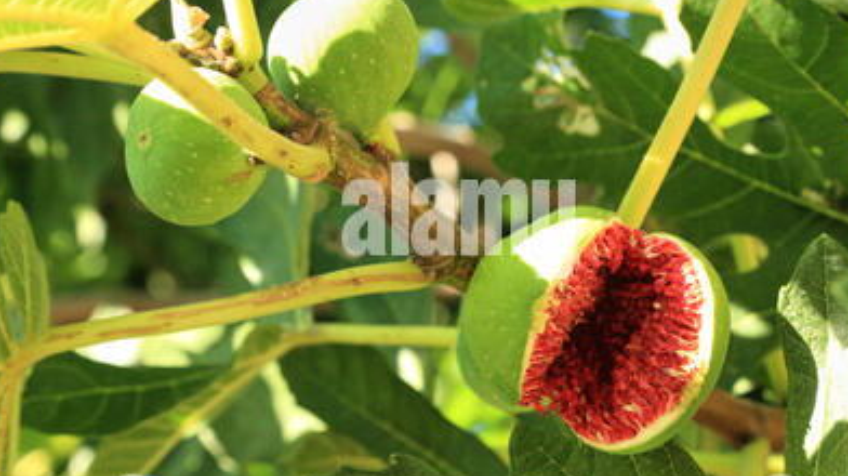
- How long is the fig stem at (x=228, y=310) please in centimetres? Digits only.
= 7.8
- To grasp the fig stem at (x=228, y=310), what opening width is needed in centimetres? Digits only.
= 0.5
- What would you say the width of the open ripe fig at (x=595, y=327) is in centimetres? Digits only.
= 4.9
